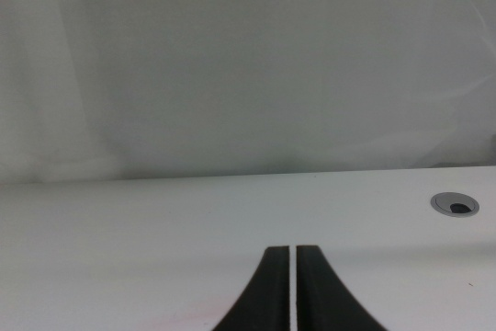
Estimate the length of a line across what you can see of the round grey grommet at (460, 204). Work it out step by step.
Physical size ≈ 5.6 cm
Edges: (431, 204), (478, 204)
Size in the image = 478 - 431 = 47 px
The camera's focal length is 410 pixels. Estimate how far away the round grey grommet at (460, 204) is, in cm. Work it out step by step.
Distance from the camera = focal length * physical size / size in the image = 410 * 5.6 / 47 = 48.9 cm
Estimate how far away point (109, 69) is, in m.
0.55
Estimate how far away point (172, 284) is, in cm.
41.1
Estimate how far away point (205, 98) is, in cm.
56.8
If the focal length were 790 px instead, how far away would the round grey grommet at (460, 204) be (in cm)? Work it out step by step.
Distance from the camera = focal length * physical size / size in the image = 790 * 5.6 / 47 = 94.1 cm
